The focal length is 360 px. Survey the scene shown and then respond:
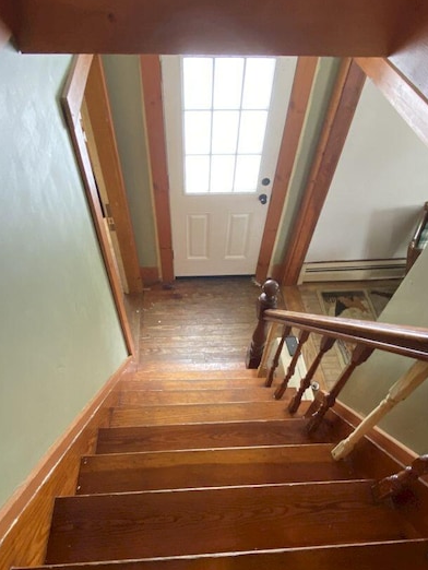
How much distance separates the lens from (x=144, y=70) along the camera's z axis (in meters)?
2.52

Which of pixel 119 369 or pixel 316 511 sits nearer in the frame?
pixel 316 511

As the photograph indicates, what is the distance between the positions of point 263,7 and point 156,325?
105 inches

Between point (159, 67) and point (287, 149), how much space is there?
107 centimetres

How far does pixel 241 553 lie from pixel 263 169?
2.76m

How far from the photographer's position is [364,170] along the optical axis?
9.83ft

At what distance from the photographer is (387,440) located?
116cm

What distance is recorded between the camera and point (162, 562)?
730 millimetres

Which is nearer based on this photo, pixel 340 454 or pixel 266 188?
pixel 340 454

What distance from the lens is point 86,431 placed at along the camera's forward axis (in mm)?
1332

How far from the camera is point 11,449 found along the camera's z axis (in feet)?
2.64

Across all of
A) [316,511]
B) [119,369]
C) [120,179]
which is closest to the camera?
[316,511]

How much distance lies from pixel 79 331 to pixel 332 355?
7.45ft

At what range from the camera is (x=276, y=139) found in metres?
2.88

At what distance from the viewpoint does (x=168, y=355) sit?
9.78 ft

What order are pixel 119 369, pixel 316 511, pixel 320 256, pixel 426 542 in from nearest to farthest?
1. pixel 426 542
2. pixel 316 511
3. pixel 119 369
4. pixel 320 256

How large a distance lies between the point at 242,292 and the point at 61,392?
2587 millimetres

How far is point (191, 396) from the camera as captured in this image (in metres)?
2.07

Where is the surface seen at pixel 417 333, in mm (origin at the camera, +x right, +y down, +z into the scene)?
(419, 106, 746)

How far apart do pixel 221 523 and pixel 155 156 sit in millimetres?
2568

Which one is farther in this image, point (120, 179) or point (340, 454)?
point (120, 179)

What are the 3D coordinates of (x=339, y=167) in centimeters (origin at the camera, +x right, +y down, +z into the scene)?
(97, -89, 296)

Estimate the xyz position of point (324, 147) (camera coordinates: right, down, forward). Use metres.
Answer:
(0.82, -1.00, 2.85)
